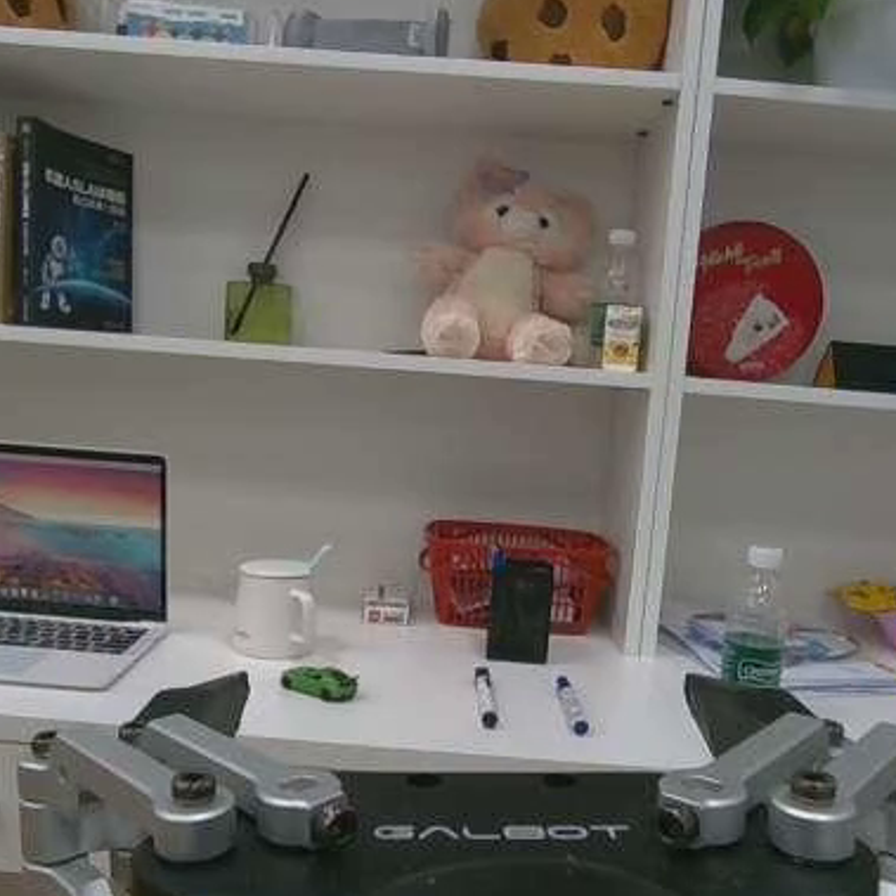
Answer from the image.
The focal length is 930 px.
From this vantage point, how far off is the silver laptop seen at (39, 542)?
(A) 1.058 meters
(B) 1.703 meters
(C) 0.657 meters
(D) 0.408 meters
A
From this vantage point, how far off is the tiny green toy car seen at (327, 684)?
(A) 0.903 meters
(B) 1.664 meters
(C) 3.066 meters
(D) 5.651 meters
A
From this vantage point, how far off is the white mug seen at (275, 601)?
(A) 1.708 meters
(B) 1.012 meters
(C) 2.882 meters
B
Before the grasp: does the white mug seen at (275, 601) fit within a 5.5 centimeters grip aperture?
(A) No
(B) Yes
A
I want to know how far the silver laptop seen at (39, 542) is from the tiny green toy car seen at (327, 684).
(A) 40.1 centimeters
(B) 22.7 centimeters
A
